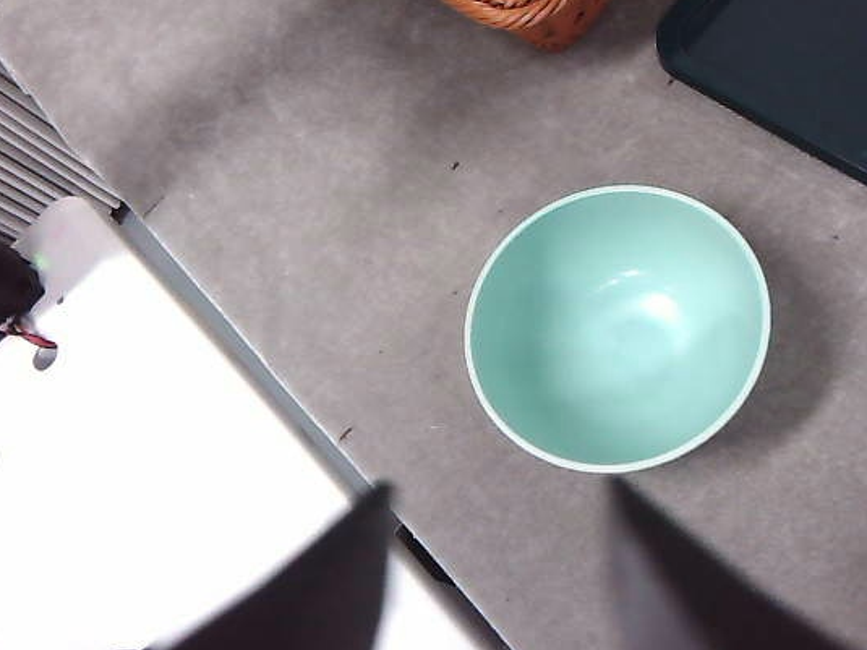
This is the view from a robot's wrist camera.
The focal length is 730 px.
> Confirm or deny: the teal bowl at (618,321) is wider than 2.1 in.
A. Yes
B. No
A
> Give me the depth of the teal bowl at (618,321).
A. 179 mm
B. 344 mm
B
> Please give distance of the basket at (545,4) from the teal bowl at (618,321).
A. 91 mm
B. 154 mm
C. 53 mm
B
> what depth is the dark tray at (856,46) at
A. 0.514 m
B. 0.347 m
B
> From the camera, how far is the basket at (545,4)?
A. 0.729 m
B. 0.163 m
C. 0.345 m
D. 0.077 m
C
